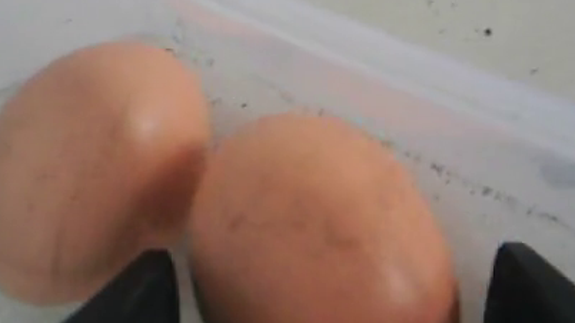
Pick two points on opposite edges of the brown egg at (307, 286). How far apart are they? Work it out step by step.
Actual size ≈ 4.0 cm
Opposite edges: (202, 313), (447, 252)
Apparent size = √((447 − 202)² + (313 − 252)²) = 252 px
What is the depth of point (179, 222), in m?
0.141
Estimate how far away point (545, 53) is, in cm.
14.9
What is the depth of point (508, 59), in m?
0.152
